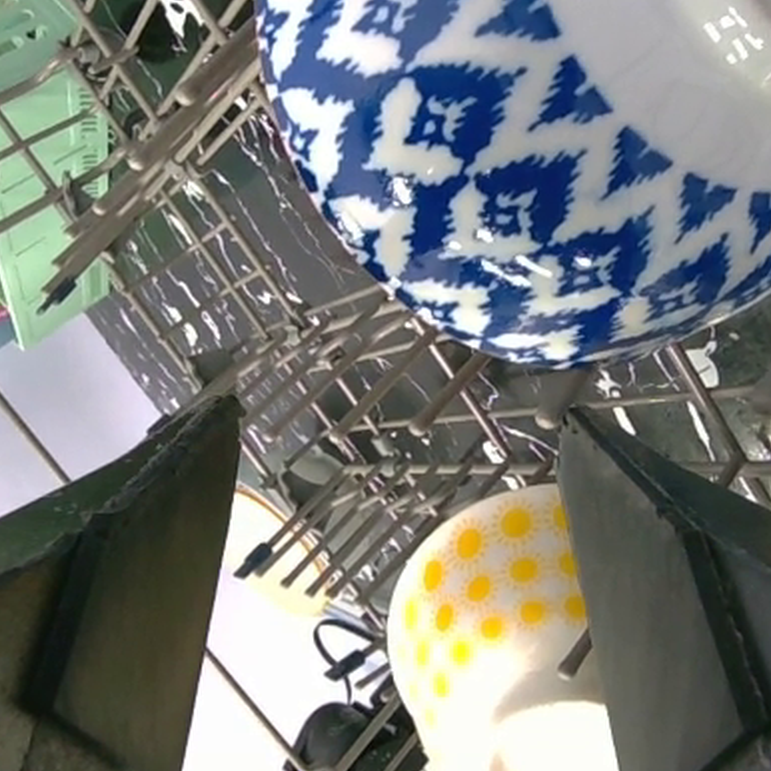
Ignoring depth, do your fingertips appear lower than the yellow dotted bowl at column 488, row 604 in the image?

No.

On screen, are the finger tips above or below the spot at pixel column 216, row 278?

Below.

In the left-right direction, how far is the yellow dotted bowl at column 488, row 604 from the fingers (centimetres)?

2.6 cm to the right.

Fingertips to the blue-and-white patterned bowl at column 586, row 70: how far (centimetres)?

Approximately 7.7 cm.

